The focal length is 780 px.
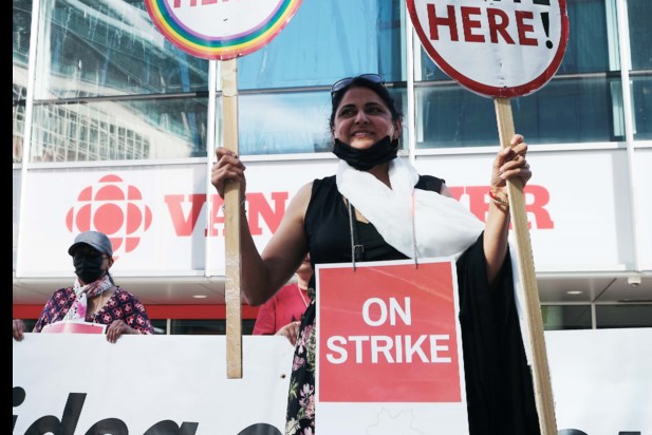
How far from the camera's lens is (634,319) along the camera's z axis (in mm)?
9271

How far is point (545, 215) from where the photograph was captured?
7.82 meters

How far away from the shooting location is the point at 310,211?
2.25 metres

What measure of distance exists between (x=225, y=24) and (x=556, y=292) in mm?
6999

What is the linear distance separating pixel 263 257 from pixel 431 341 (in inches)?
21.4

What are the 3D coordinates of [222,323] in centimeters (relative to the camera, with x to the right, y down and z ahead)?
(-134, 138, 1025)

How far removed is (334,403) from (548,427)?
22.3 inches

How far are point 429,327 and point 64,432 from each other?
1811 millimetres

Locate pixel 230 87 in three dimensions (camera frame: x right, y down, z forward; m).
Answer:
(-0.28, -0.38, 2.29)

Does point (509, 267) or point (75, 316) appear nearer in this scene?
point (509, 267)

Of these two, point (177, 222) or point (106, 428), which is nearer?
point (106, 428)

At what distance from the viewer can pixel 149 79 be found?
9299mm

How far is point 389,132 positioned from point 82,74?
8099 mm

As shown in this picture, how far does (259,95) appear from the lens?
8.87 m

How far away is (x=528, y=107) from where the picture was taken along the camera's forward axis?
8.27 m

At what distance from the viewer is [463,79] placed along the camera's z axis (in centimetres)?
223

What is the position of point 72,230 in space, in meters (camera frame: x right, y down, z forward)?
(-2.78, 0.14, 8.77)

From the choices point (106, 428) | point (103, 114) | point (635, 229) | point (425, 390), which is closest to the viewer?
point (425, 390)

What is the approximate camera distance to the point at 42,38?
9748 mm

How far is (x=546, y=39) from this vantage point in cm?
230

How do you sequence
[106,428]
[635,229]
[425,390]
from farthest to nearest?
[635,229]
[106,428]
[425,390]

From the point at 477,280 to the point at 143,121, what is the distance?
7595 millimetres
